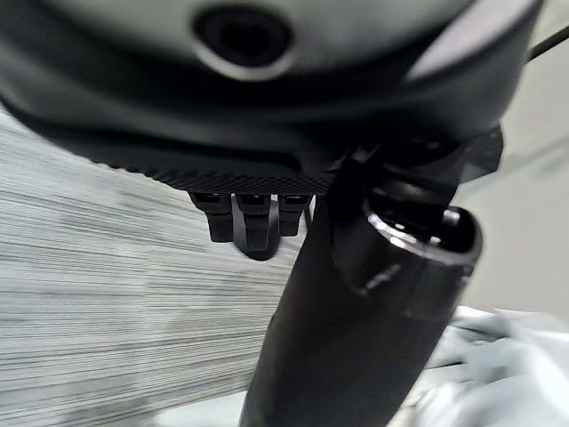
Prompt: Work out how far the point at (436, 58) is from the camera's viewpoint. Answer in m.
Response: I'd say 0.045 metres.

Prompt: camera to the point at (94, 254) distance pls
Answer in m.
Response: That's 0.516 metres.

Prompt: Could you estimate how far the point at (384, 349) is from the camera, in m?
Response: Its depth is about 0.063 metres.

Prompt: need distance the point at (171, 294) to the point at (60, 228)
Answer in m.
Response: About 0.232 metres, straight-line.

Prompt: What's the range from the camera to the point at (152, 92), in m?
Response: 0.049 metres, roughly.

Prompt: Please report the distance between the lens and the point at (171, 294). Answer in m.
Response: The camera is 0.570 metres from the point at (171, 294).

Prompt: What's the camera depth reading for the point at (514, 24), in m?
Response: The depth is 0.042 metres.

